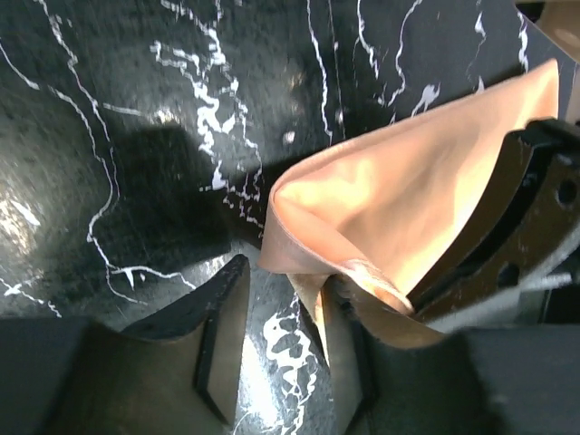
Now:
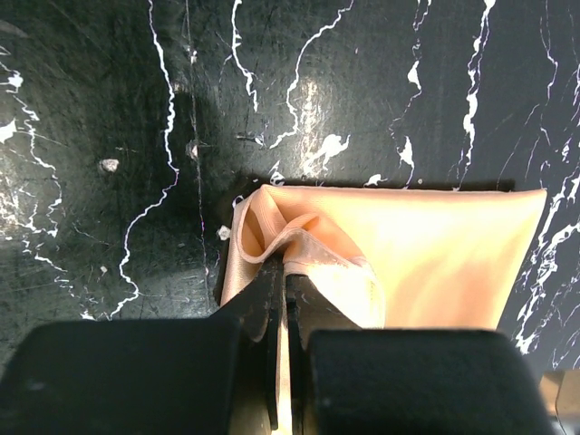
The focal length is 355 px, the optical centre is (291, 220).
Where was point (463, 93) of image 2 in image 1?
[516, 32]
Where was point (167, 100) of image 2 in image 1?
[321, 80]
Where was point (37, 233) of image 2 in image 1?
[248, 199]
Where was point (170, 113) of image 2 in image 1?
[324, 90]
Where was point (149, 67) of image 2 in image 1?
[310, 58]
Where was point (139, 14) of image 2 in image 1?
[302, 21]
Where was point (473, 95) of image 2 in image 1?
[524, 31]
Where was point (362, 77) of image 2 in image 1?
[443, 35]
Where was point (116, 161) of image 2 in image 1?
[293, 133]
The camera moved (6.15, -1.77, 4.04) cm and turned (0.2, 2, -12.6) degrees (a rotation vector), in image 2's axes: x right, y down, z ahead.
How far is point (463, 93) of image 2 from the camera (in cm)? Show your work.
In image 1: (516, 32)
Lens distortion: small
Corrected for the turn = (516, 32) rotated by (-0.2, -2, 12.6) degrees = (533, 89)
Shift in x = 533 − 463 = 70 px
Pixels from centre = 533 − 291 = 242 px
Depth = (focal length × move right − pixels from centre × move ahead) ÷ shift = (355 × 6.15 − 242 × 4.04) ÷ 70 = (2183.25 − 977.68) ÷ 70 = 1205.57 ÷ 70 = 17.2 cm
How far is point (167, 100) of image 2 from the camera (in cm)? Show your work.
In image 1: (321, 80)
Lens distortion: small
Corrected for the turn = (321, 80) rotated by (-0.2, -2, 12.6) degrees = (338, 90)
Shift in x = 338 − 167 = 171 px
Pixels from centre = 338 − 291 = 47 px
Depth = (focal length × move right − pixels from centre × move ahead) ÷ shift = (355 × 6.15 − 47 × 4.04) ÷ 171 = (2183.25 − 189.88) ÷ 171 = 1993.37 ÷ 171 = 11.7 cm
